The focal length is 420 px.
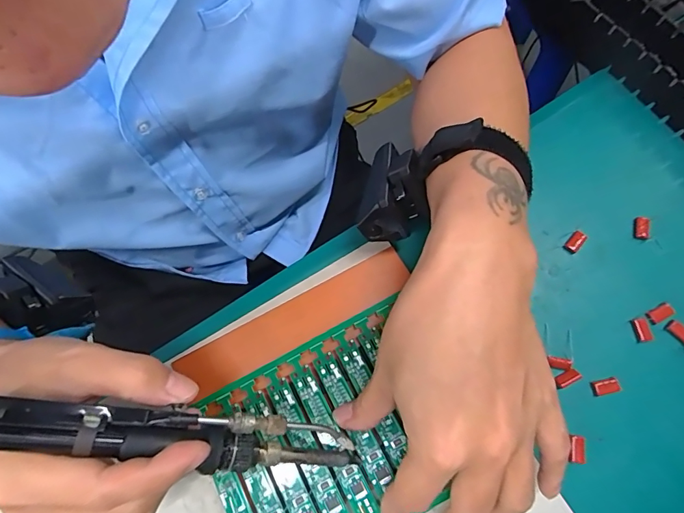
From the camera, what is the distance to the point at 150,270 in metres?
0.49

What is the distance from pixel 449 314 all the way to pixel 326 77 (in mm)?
218

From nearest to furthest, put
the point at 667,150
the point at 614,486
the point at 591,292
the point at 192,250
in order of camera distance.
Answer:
the point at 614,486 < the point at 591,292 < the point at 667,150 < the point at 192,250

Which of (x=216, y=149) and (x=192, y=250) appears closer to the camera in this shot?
(x=216, y=149)

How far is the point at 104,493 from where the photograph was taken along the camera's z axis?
0.619 ft

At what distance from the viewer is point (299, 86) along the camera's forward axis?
1.039 feet

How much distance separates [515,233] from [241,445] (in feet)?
0.58

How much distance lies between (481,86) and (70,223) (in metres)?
0.33

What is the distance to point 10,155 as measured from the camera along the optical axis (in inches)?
10.16

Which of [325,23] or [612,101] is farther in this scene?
[612,101]

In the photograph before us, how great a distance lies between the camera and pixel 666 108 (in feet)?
1.04

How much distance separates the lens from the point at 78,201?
32.9cm

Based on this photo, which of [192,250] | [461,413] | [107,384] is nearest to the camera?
[461,413]

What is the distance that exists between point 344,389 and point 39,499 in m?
0.16

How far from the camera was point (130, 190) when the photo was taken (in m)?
0.34

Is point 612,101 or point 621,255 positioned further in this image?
point 612,101

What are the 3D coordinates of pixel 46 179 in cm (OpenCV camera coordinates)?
(-19.7, -5.2, 28.7)

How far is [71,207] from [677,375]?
1.469 feet

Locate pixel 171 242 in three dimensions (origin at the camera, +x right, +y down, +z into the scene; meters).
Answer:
(-0.163, -0.013, 0.410)

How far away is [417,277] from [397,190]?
76 mm

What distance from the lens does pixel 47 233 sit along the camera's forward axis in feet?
1.11

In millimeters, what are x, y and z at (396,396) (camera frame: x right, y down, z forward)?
(26, 67, 201)

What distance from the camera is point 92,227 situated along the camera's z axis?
0.36 meters
